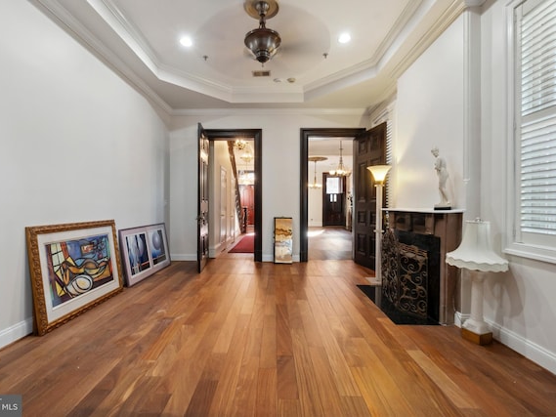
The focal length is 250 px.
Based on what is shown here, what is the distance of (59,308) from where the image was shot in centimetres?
216

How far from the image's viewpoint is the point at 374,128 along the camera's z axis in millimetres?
4384

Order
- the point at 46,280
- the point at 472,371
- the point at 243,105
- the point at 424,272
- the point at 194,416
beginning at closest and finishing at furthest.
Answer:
1. the point at 194,416
2. the point at 472,371
3. the point at 46,280
4. the point at 424,272
5. the point at 243,105

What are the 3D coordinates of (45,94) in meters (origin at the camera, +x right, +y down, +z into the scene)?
(-2.11, -1.03, 2.14)

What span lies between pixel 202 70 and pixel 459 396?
4539 mm

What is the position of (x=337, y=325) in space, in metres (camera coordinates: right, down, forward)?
(0.54, 1.09, 2.33)

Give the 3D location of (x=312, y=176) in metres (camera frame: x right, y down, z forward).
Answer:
(1.80, -1.75, 13.57)

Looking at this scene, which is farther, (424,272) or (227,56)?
(227,56)

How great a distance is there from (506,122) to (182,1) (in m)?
3.11

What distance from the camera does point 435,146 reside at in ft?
8.98

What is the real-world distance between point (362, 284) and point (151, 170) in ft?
12.5

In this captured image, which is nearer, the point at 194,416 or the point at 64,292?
the point at 194,416

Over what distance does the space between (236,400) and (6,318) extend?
196 cm

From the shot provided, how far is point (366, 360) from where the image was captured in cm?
181

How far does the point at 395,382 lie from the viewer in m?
1.60

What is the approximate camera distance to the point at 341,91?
4149 mm

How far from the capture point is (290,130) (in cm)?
490

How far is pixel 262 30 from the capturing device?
2567 mm

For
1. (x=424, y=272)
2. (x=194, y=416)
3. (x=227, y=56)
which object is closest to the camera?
(x=194, y=416)

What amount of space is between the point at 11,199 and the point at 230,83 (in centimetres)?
339

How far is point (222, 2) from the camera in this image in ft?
8.08

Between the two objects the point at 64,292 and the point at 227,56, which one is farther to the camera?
the point at 227,56

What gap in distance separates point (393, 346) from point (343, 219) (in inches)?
464
